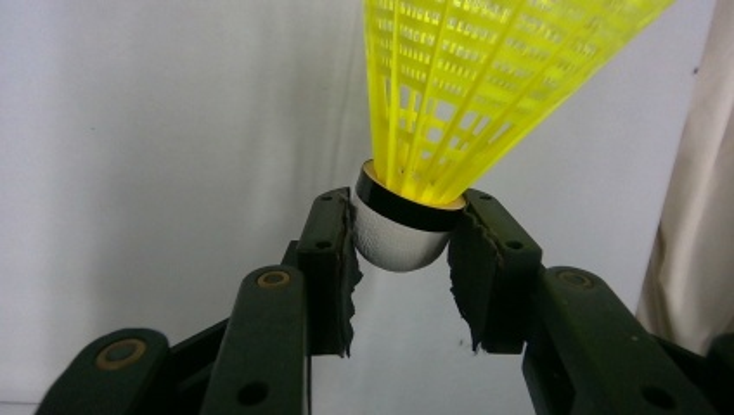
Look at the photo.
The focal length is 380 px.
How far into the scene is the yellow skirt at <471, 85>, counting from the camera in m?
0.068 meters.
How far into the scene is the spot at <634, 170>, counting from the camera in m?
0.165 meters.
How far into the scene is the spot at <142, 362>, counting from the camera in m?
0.053 meters.
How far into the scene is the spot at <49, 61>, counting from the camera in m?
0.128 meters.
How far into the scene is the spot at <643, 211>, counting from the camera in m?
0.169 meters.
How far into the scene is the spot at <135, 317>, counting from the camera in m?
0.146 meters.
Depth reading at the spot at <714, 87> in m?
0.183 meters.
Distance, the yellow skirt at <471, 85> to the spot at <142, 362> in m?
0.069 meters.
